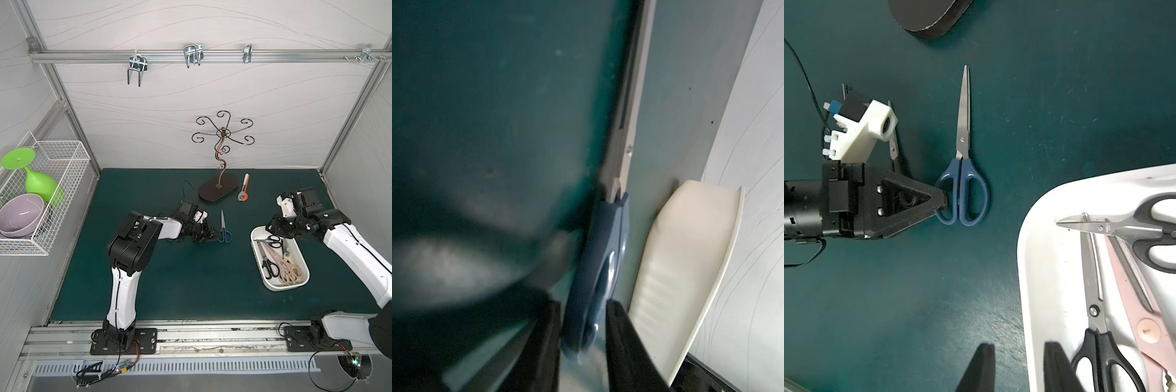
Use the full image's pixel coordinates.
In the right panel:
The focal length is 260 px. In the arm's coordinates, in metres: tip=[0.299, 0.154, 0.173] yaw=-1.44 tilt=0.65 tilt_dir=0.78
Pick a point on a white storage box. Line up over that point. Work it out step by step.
White storage box: pixel (1046, 269)
Going straight down, the gripper lands at: (1080, 283)
Offset right in the picture ~ -0.027 m
Offset up in the picture ~ 0.012 m
Picture right, in the arm's axes = (cos(yaw), sin(yaw)) = (cos(-1.44), sin(-1.44)) = (0.130, -0.991)
Picture up, in the arm's axes = (-sin(yaw), cos(yaw)) = (0.991, 0.130)
Move = offset right * picture right + offset up * picture up = -0.027 * (0.130, -0.991) + 0.012 * (0.991, 0.130) = (0.008, 0.028) m
Goal = tip + move = (0.299, 0.154) + (0.008, 0.028) = (0.307, 0.182) m
Distance to move = sqrt(0.008**2 + 0.028**2) = 0.029 m
Lined up before the move (within 0.02 m)? 0.029 >= 0.02, so no
